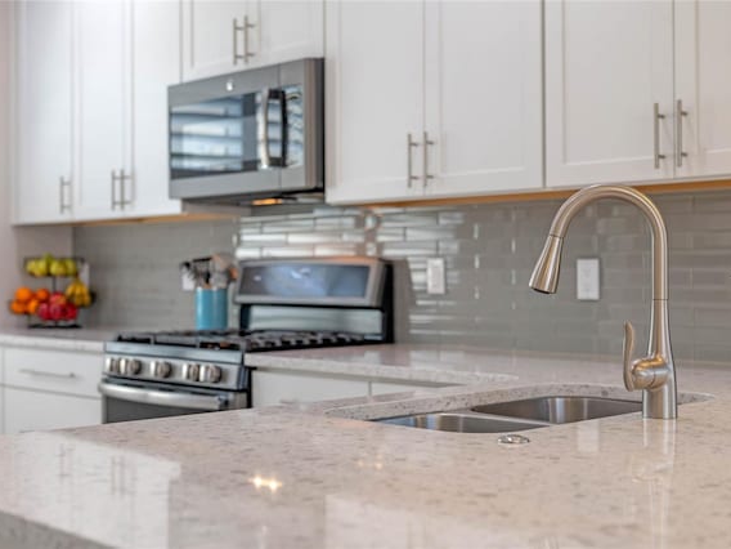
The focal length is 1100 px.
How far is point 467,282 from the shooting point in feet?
11.8

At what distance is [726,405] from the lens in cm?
202

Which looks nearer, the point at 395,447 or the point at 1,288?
the point at 395,447

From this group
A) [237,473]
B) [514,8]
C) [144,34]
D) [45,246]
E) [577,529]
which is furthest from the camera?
[45,246]

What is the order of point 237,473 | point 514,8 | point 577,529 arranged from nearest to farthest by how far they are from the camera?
point 577,529, point 237,473, point 514,8

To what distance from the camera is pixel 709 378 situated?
2.57m

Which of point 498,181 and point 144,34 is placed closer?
point 498,181

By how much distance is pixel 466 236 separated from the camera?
3600mm

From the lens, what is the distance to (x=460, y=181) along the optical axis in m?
3.16

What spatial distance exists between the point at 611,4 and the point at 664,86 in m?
0.28

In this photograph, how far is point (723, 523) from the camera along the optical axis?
1.06 meters

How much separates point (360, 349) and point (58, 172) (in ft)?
6.30

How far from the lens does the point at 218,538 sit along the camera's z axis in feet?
3.30

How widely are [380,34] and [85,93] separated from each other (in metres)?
1.71

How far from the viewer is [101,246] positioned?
5.17m

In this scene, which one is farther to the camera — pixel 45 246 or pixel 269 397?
pixel 45 246

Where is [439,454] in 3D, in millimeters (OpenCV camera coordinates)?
(96, 234, 1434)

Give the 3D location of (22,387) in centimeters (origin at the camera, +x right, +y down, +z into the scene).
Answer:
(-136, 45, 436)

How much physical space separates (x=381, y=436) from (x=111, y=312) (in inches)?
146

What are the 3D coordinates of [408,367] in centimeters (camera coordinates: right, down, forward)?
(11, 25, 289)

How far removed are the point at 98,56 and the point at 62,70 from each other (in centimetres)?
30

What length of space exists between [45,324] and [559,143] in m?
2.90

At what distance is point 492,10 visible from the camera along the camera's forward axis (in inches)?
122
